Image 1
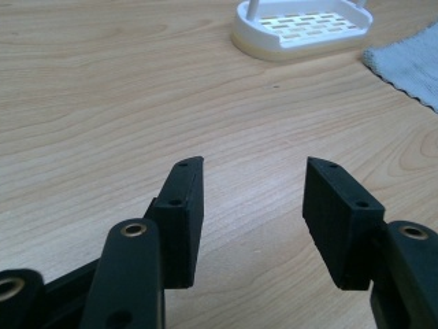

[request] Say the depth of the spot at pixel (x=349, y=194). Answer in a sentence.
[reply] The depth at the spot at pixel (x=349, y=194) is 7.8 cm.
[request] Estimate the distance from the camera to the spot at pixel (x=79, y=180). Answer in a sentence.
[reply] The depth of the spot at pixel (x=79, y=180) is 16.0 cm.
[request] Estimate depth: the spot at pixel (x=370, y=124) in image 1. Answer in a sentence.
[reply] The camera sees the spot at pixel (x=370, y=124) in image 1 at a depth of 23.6 cm.
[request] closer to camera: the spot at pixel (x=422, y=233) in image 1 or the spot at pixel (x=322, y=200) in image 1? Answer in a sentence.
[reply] Of the spot at pixel (x=322, y=200) in image 1 and the spot at pixel (x=422, y=233) in image 1, the one nearer the lens is the spot at pixel (x=422, y=233) in image 1.
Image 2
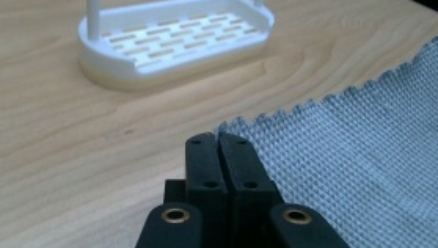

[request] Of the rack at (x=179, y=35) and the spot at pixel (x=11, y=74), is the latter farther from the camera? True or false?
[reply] False
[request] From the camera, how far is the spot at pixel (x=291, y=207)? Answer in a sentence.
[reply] The distance between the camera and the spot at pixel (x=291, y=207) comes out to 7.5 cm.
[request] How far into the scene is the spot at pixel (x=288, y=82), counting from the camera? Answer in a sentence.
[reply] The spot at pixel (x=288, y=82) sits 27.6 cm from the camera.
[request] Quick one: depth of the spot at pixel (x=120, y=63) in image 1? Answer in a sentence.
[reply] As far as I can tell, the spot at pixel (x=120, y=63) in image 1 is 23.1 cm from the camera.
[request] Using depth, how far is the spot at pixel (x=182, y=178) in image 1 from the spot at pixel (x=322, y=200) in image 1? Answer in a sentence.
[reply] Going straight from the spot at pixel (x=182, y=178) in image 1 to the spot at pixel (x=322, y=200) in image 1 covers 4.2 cm.
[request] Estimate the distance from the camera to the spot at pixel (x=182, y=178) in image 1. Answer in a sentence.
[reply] As far as I can tell, the spot at pixel (x=182, y=178) in image 1 is 8.8 cm from the camera.
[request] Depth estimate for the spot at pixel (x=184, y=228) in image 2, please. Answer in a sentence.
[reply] The depth of the spot at pixel (x=184, y=228) in image 2 is 6.6 cm.
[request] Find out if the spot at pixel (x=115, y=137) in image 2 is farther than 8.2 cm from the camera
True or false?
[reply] True
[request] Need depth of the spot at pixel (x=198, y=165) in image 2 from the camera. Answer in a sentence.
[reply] The spot at pixel (x=198, y=165) in image 2 has a depth from the camera of 9.0 cm.
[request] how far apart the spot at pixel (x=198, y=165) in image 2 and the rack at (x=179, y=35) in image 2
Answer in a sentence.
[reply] Taking depth into account, the spot at pixel (x=198, y=165) in image 2 and the rack at (x=179, y=35) in image 2 are 19.7 cm apart.
